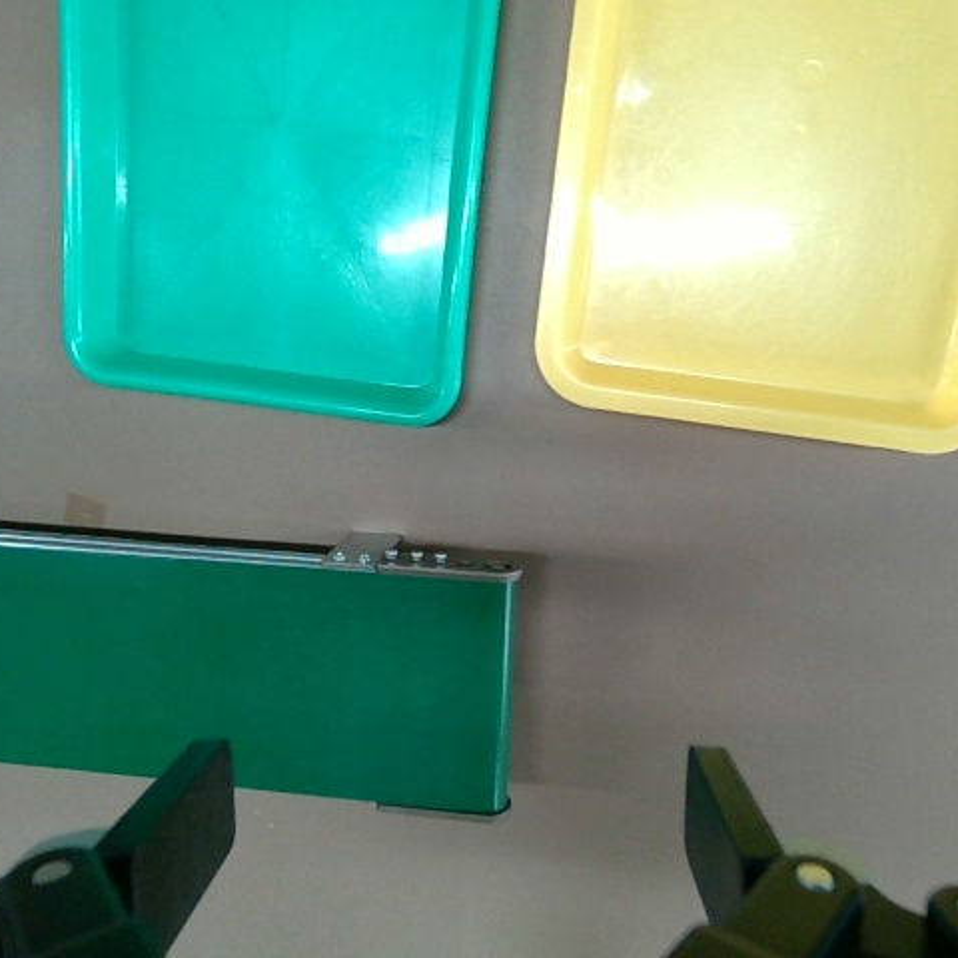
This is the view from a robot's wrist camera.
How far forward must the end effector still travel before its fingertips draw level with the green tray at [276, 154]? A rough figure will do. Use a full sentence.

The fingertips would draw level with the green tray at [276, 154] after a forward move of 33 cm.

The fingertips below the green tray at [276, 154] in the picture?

Yes.

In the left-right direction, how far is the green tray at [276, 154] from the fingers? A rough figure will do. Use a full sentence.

For the fingers to line up with the green tray at [276, 154], the hand should shift 13 cm left.

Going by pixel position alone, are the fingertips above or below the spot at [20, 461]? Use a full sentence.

The fingertips appear below the spot at [20, 461] in the picture.

